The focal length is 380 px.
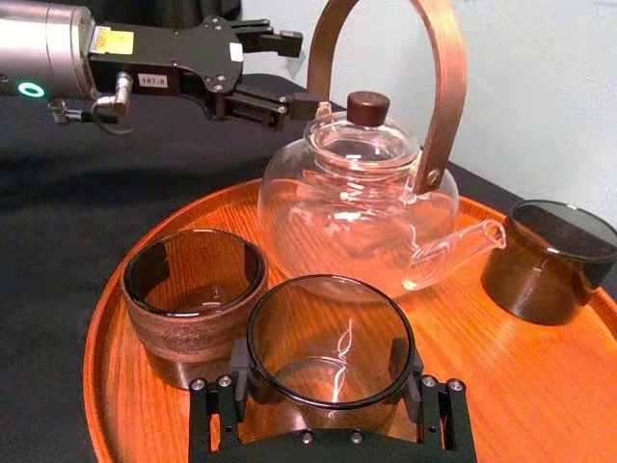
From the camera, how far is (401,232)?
8.91 inches

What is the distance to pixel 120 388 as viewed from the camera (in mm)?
198

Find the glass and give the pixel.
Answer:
(330, 350)

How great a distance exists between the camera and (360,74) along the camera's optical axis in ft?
1.91

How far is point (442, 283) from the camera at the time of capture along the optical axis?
11.01 inches

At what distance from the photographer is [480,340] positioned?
0.782 feet

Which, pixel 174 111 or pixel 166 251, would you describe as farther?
pixel 174 111

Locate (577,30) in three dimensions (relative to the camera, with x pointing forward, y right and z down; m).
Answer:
(0.333, 0.236, -0.183)

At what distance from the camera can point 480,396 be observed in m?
0.21

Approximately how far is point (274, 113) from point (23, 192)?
27.4 centimetres

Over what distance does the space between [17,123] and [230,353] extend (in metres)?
0.51

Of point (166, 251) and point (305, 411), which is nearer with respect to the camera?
point (305, 411)

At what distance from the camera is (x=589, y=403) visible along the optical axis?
20.6cm

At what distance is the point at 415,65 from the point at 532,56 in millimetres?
154

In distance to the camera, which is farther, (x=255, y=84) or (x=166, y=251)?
(x=255, y=84)

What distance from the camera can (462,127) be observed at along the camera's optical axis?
45.8cm

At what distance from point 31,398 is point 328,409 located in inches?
6.36

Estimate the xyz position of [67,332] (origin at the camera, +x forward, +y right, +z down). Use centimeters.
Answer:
(23.1, -15.0, 5.8)
